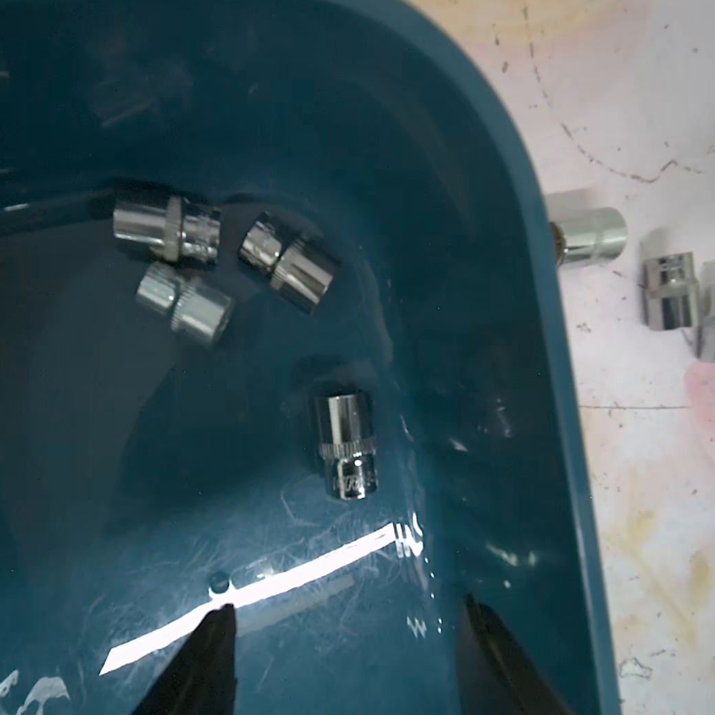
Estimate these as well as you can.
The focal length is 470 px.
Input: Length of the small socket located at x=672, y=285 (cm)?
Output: 2.5 centimetres
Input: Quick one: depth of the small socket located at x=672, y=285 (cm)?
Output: 16.9 centimetres
